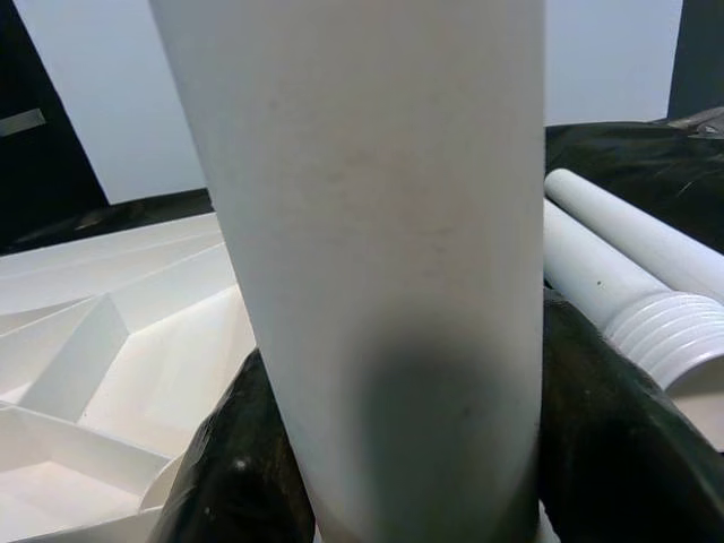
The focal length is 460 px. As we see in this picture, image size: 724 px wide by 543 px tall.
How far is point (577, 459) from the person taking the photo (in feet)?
0.19

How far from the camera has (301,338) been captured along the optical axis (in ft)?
0.18

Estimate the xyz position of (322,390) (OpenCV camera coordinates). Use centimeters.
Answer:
(-0.5, 1.5, 5.6)

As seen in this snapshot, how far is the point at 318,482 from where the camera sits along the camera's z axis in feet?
0.20

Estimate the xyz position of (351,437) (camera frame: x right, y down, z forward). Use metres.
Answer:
(-0.001, 0.021, 0.057)

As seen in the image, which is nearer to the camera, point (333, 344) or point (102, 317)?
point (333, 344)

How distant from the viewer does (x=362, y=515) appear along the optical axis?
0.201 feet

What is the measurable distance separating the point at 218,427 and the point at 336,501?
1.9 centimetres

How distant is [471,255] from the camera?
0.169 feet

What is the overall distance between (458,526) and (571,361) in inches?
1.04

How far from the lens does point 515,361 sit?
5.6cm

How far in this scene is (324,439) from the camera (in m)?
0.06

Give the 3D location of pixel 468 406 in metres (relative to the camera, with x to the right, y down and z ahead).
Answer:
(0.013, 0.017, 0.055)

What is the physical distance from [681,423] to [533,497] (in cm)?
2.2

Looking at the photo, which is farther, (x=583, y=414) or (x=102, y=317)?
(x=102, y=317)

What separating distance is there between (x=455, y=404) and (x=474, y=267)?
1.6cm

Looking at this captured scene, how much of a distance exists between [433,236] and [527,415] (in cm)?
2.8

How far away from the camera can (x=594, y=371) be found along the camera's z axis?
0.193 ft

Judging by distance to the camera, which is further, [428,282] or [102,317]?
[102,317]

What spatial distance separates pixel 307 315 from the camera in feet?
0.18
